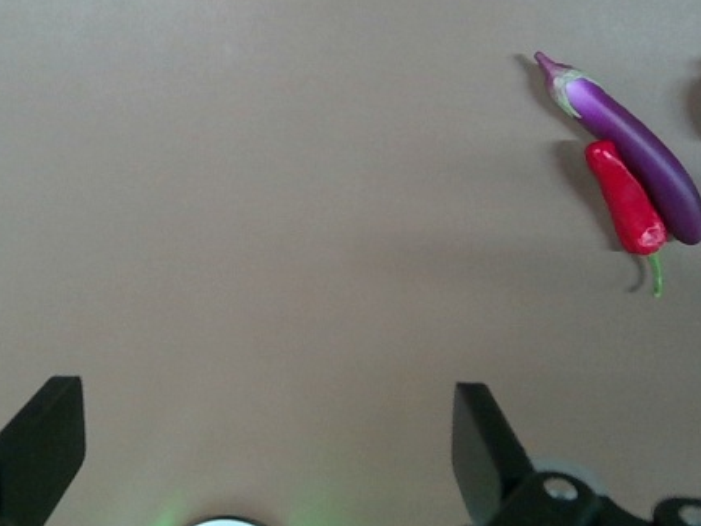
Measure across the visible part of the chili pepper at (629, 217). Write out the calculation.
Actual size ≈ 3.9 cm
Edges: (614, 225), (653, 205)
Size in pixels = √((653 - 614)² + (225 - 205)²) = 44 px
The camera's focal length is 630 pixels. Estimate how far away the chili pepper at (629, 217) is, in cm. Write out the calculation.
Depth = focal length × actual size / size in pixels = 630 × 3.9 / 44 = 55.8 cm
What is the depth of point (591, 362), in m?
0.669
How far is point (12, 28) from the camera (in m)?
0.620
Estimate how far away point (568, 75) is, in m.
0.585
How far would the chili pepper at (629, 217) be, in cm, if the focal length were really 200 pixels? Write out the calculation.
Depth = focal length × actual size / size in pixels = 200 × 3.9 / 44 = 17.7 cm
